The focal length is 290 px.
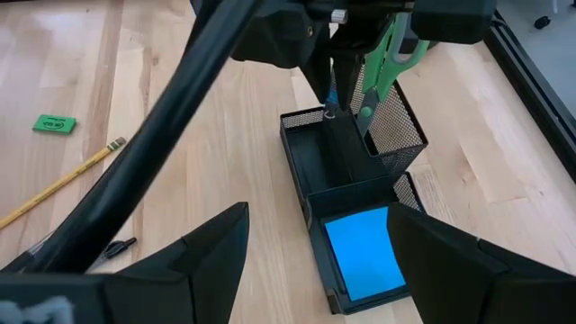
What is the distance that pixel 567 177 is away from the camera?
1.108ft

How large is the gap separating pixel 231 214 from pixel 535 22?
229.3 centimetres

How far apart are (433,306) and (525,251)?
0.308 metres

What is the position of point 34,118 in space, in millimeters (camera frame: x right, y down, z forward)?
(-312, -55, 353)

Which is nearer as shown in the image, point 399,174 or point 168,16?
point 399,174

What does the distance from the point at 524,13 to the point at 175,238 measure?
2.306m

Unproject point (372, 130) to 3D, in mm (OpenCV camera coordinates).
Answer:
(85, -33, 298)

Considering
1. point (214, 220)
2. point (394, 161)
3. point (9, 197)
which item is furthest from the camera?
point (9, 197)

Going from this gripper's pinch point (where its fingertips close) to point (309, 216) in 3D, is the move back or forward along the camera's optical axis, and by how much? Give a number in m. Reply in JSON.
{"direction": "forward", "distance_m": 0.168}

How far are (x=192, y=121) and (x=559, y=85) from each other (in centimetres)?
191.3

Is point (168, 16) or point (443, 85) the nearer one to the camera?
point (443, 85)

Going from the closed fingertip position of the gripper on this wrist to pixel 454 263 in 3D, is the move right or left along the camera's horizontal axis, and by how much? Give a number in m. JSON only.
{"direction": "right", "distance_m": 0.029}

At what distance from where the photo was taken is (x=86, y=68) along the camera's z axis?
39.0 centimetres

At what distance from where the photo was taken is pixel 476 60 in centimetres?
41.6

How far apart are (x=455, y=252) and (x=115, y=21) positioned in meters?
0.525

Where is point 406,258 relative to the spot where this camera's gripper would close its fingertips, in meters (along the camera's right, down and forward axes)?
(0.026, 0.011, -0.019)

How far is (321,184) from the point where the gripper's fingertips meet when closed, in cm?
21.7

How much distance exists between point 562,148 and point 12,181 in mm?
636

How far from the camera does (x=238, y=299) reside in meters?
0.273

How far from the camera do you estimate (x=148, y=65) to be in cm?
39.6

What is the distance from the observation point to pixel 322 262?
286 millimetres

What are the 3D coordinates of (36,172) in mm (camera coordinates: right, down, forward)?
(-284, 10, 323)

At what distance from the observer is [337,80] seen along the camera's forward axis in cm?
20.9

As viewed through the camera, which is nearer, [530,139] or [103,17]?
[530,139]

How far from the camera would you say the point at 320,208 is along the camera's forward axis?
0.297 meters

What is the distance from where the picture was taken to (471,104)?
0.381 m

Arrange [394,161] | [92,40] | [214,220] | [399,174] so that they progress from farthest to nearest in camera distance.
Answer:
[92,40]
[399,174]
[394,161]
[214,220]
